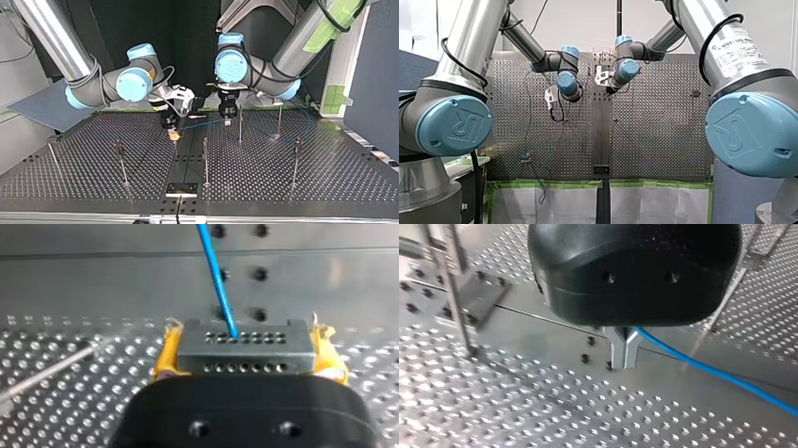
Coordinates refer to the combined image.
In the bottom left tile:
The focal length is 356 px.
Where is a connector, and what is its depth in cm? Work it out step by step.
Location: (244, 354)
Endpoints: (179, 346), (312, 346)
Apparent span = 312 - 179 = 133 px
Actual span ≈ 4.3 cm
Depth = focal length × actual span / apparent span = 356 × 4.3 / 133 = 11.5 cm
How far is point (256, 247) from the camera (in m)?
0.256
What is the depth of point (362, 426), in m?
0.075
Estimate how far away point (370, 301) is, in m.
0.252
